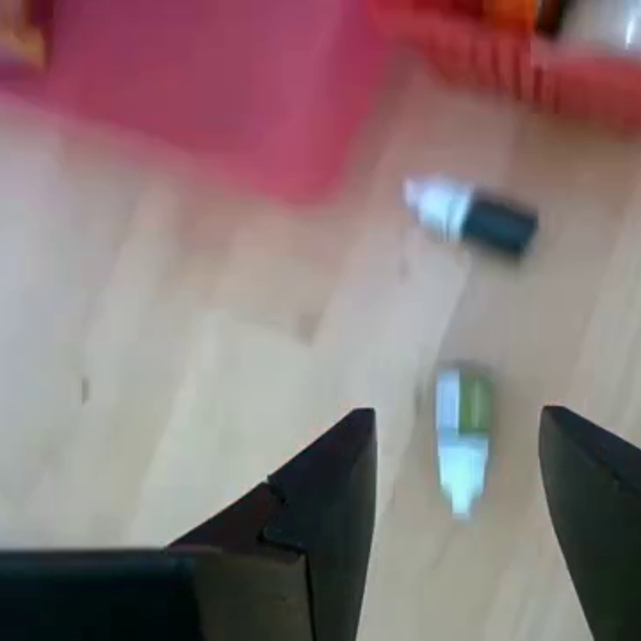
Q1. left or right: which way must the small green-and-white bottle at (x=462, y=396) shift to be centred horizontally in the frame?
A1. left

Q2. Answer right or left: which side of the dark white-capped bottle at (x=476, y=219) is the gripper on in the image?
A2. left

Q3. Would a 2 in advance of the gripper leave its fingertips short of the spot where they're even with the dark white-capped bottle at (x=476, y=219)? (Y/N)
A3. Y

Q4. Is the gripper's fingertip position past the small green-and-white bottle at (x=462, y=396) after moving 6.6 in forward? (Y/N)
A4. Y

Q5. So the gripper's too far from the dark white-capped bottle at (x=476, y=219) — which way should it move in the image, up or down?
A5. up

